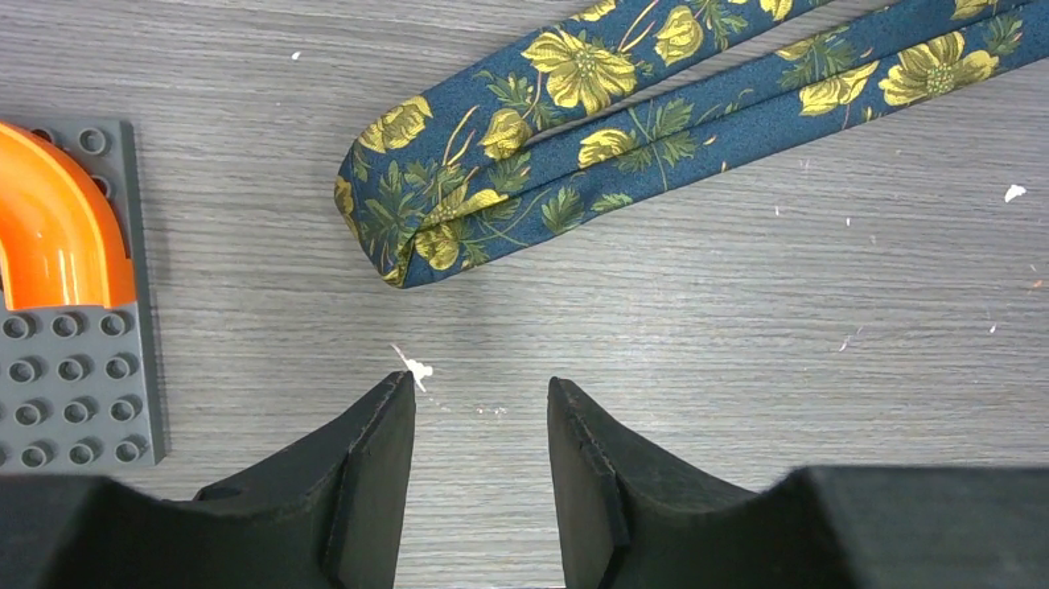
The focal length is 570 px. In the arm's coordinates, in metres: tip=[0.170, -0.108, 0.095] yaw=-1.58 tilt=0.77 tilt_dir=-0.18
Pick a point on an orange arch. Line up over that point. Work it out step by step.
Orange arch: at (8, 181)
Where the gripper would land: (448, 341)
Gap right in the picture ≈ -0.142 m
Gap up in the picture ≈ 0.058 m
Picture right, in the arm's axes = (cos(yaw), sin(yaw)) = (cos(-1.58), sin(-1.58)) = (-0.009, -1.000)
Picture up, in the arm's axes = (-sin(yaw), cos(yaw)) = (1.000, -0.009)
Move = gap right × picture right + gap up × picture up = -0.142 × (-0.009, -1.000) + 0.058 × (1.000, -0.009) = (0.059, 0.141) m
New position = tip + move = (0.170, -0.108) + (0.059, 0.141) = (0.229, 0.033) m
Distance to move = √(0.059² + 0.141²) = 0.153 m
Lined up before the move (within 0.02 m)? 0.153 ≥ 0.02, so no
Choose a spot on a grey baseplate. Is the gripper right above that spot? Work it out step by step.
Grey baseplate: at (42, 377)
Where the gripper would land: (448, 341)
Gap right in the picture ≈ -0.147 m
Gap up in the picture ≈ -0.009 m
Picture right, in the arm's axes = (cos(yaw), sin(yaw)) = (cos(-1.58), sin(-1.58)) = (-0.009, -1.000)
Picture up, in the arm's axes = (-sin(yaw), cos(yaw)) = (1.000, -0.009)
Move = gap right × picture right + gap up × picture up = -0.147 × (-0.009, -1.000) + (-0.009) × (1.000, -0.009) = (-0.008, 0.147) m
New position = tip + move = (0.170, -0.108) + (-0.008, 0.147) = (0.162, 0.039) m
Distance to move = √((-0.008)² + 0.147²) = 0.147 m
Lined up (within 0.02 m)? 0.147 ≥ 0.02, so no
